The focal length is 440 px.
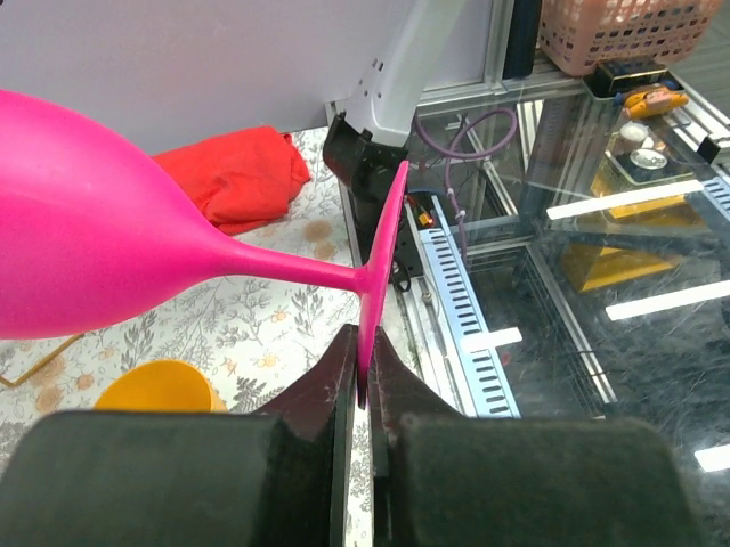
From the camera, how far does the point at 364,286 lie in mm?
136

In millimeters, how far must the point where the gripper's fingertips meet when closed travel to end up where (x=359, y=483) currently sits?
300

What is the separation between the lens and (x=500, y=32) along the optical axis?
2.334 ft

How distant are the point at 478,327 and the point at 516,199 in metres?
0.212

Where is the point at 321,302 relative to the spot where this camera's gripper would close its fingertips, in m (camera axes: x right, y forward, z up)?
(-0.051, 0.375, -0.009)

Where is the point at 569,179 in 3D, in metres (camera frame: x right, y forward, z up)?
(0.281, 0.612, 0.139)

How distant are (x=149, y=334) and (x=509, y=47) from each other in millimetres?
705

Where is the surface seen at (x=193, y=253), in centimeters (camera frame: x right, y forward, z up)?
(-5.3, 13.3, 0.8)

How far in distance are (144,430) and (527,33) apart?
2.777 feet

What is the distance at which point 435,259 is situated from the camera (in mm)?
549

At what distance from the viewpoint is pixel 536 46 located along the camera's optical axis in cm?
81.2

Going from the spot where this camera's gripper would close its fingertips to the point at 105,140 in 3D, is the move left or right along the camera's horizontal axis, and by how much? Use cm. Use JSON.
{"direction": "left", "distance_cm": 7.1}

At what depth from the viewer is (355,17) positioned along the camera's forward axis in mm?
689

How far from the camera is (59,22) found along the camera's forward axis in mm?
619

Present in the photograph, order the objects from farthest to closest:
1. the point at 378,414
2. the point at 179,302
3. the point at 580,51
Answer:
the point at 580,51, the point at 179,302, the point at 378,414

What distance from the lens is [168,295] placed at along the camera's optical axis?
140 mm

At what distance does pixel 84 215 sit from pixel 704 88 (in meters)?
0.943

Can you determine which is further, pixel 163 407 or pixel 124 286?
pixel 163 407

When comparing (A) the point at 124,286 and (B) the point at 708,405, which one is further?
(B) the point at 708,405

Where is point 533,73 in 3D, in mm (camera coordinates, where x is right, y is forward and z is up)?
(297, 787, 369)

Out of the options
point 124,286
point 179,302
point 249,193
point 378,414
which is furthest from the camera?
point 249,193

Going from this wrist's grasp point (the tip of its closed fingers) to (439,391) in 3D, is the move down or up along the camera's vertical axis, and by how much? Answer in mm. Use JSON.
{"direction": "down", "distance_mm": 94}

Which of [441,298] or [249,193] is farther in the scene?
[249,193]

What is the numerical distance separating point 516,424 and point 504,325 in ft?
1.546

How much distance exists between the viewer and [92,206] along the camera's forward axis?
11.7 centimetres

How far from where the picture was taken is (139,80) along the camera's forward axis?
0.696 meters
